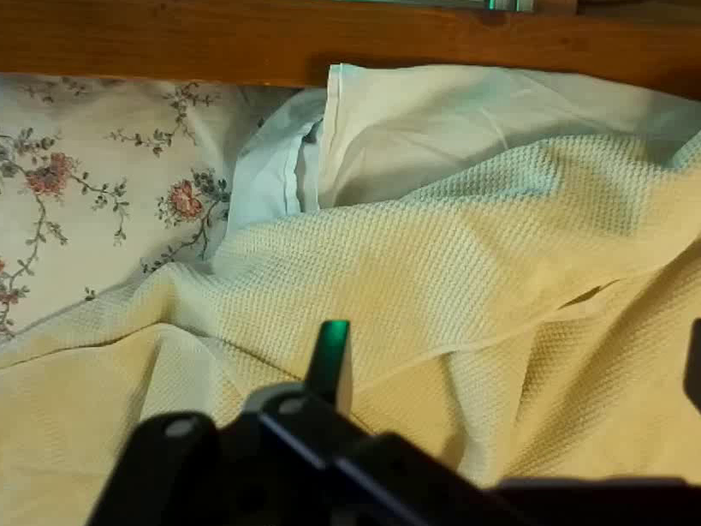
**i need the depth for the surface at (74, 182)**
around 61.1 centimetres

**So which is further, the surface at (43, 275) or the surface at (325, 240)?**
the surface at (43, 275)

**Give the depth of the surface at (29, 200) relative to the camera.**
around 61.0 centimetres

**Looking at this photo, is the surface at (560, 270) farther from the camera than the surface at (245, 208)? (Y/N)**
N

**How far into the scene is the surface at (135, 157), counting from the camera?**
around 61.3 centimetres

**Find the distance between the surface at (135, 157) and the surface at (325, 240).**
around 25.2 centimetres

